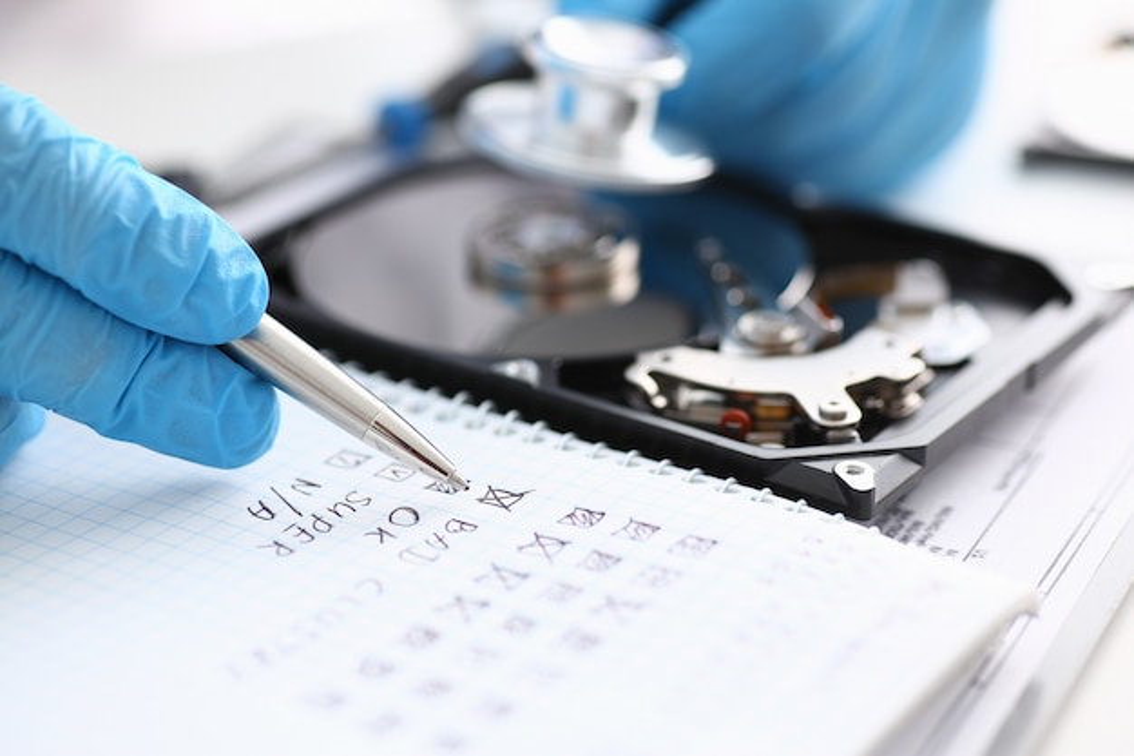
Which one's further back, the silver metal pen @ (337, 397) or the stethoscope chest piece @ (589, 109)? I think the stethoscope chest piece.
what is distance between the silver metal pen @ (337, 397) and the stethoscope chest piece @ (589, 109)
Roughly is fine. 13 cm
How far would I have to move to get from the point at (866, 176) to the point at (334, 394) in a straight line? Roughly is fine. ~22 cm
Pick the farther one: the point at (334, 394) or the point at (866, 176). The point at (866, 176), by depth.
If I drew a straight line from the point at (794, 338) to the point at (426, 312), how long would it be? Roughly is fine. Somewhere around 8 cm.
